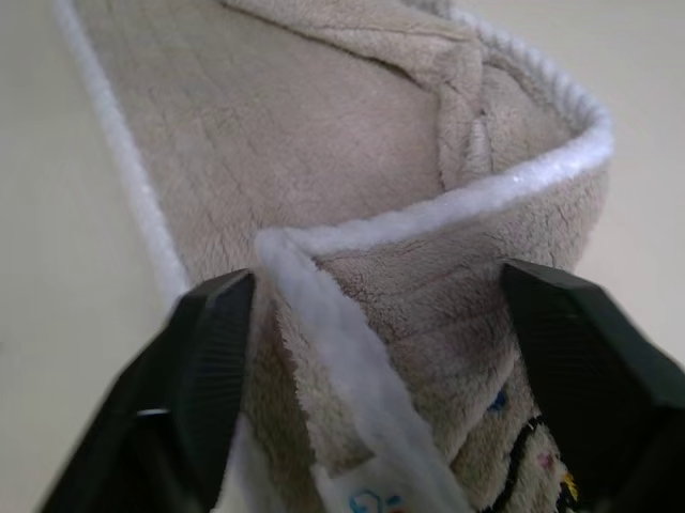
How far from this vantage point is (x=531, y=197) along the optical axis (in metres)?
0.10

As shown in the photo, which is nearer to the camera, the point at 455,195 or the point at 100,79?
the point at 455,195

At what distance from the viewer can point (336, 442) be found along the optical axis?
0.07 meters

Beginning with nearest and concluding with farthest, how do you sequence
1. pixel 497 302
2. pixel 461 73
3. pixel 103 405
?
pixel 103 405 → pixel 497 302 → pixel 461 73

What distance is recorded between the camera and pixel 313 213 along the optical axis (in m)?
0.12

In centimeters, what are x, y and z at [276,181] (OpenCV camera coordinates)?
(-1.9, -2.3, 13.2)

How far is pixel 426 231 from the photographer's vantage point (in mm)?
96

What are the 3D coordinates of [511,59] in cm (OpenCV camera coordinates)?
(5.5, -6.3, 13.3)

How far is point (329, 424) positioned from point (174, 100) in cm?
12.6

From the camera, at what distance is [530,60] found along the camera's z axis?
0.13 metres

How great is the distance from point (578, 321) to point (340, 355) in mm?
41

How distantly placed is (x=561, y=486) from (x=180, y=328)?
80mm

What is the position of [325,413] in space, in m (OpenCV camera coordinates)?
(-0.002, 0.028, 0.076)

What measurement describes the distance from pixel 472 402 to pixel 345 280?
0.119 ft

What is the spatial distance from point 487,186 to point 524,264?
0.02 meters

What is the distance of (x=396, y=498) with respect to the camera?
0.232 ft

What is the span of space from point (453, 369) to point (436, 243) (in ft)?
0.09

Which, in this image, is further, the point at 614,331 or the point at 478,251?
the point at 478,251

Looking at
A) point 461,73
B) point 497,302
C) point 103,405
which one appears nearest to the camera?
point 103,405

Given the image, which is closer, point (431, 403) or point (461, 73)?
point (431, 403)

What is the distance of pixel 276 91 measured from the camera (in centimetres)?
15.5

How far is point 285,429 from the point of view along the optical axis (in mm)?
84

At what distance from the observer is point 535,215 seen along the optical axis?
0.330 ft
